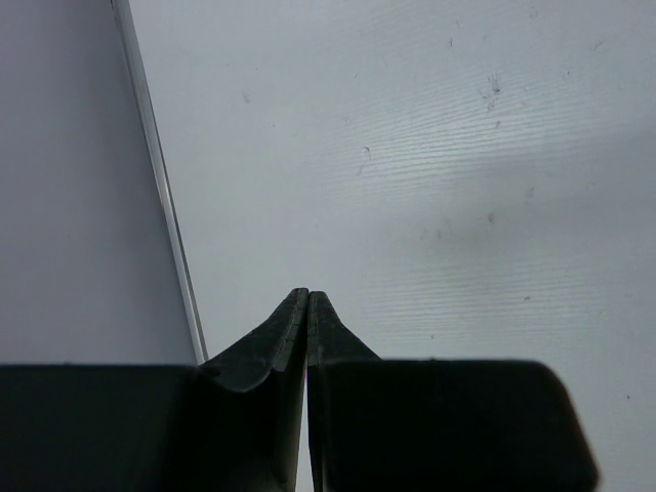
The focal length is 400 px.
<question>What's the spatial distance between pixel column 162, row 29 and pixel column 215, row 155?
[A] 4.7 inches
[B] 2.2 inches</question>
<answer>A</answer>
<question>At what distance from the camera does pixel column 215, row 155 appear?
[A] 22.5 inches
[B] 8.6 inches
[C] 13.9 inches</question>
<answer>C</answer>
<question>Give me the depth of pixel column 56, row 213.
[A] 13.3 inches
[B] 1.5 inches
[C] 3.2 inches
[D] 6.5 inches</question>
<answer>A</answer>
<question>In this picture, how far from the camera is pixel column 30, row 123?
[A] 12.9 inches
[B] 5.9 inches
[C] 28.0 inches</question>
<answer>A</answer>
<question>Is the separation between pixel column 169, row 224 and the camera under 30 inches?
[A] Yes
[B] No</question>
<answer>A</answer>
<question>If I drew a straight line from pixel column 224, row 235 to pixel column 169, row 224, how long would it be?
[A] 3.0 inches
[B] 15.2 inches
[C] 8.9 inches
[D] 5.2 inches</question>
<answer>A</answer>
